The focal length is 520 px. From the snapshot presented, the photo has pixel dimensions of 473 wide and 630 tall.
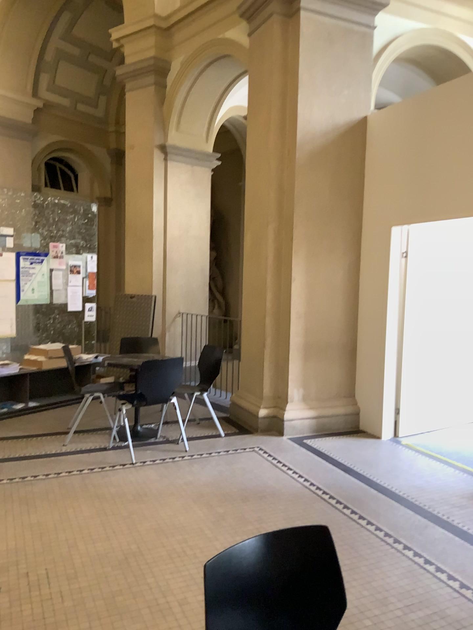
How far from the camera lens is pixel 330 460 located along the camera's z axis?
4.28 metres

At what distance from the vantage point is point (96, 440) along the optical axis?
4.55 m

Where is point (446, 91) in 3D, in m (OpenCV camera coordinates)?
(1.68, -1.79, 4.22)

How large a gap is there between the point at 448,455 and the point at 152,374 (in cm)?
250

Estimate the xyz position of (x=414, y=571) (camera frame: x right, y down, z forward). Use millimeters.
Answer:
(901, 1318, 2674)

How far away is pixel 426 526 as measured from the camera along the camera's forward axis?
10.4 ft

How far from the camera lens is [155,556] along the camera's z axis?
2748 mm

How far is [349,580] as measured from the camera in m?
2.57

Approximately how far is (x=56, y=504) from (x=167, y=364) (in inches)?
52.6

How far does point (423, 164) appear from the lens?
14.6 feet

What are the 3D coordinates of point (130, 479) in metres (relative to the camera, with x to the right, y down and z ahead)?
(-0.77, 1.20, 3.75)

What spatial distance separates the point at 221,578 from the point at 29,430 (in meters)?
3.93

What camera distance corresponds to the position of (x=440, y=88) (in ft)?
14.1

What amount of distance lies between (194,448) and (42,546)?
1817 millimetres

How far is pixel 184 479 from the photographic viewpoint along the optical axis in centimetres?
379

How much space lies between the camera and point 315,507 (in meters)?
3.41
